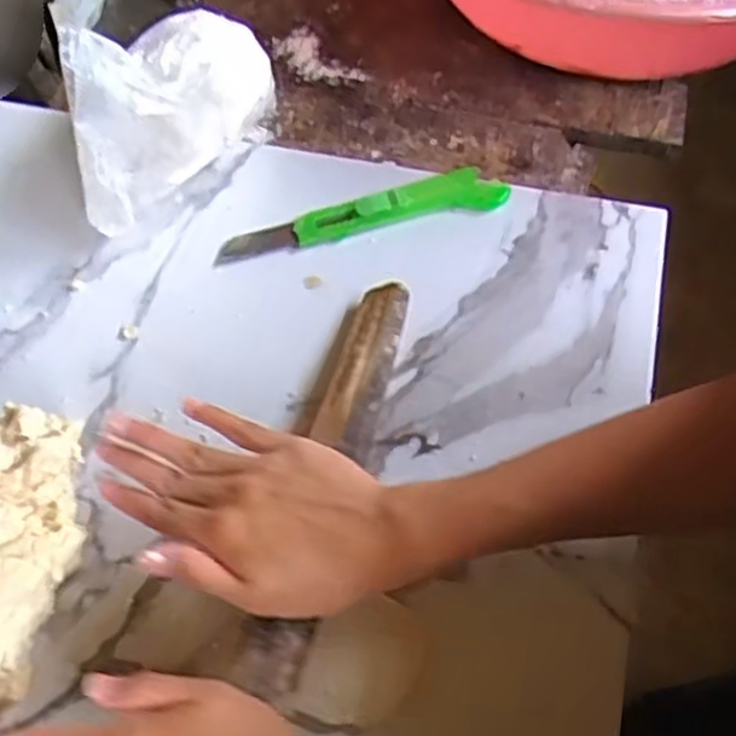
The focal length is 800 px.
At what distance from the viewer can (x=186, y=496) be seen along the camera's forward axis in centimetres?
40.6

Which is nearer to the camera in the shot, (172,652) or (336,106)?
(172,652)

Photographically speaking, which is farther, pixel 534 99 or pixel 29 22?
pixel 29 22

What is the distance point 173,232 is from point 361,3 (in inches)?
10.08

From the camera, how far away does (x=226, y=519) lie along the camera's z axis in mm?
381

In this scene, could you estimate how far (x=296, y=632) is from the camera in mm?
386

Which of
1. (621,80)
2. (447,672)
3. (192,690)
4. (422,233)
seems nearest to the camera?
(192,690)

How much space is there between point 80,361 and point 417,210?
230 millimetres

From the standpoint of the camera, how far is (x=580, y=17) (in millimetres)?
465

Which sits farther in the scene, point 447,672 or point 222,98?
point 222,98

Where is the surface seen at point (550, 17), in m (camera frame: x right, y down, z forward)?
(0.114, -0.218, 0.481)

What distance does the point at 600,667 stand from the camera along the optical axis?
39.7cm

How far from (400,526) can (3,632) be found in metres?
0.196

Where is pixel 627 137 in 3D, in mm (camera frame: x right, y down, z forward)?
(194, -172, 571)

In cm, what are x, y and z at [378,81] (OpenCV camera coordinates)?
(1.0, -21.9, 60.8)

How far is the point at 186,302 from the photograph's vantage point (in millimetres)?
514

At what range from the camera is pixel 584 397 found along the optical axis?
462mm

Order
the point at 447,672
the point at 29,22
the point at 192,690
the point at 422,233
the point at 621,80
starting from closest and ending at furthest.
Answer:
1. the point at 192,690
2. the point at 447,672
3. the point at 422,233
4. the point at 621,80
5. the point at 29,22

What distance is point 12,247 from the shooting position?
55.0 cm

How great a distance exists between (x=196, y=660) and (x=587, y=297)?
1.002ft

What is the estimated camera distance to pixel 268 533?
14.74 inches

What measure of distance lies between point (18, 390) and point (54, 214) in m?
0.127

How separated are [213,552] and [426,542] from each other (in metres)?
0.097
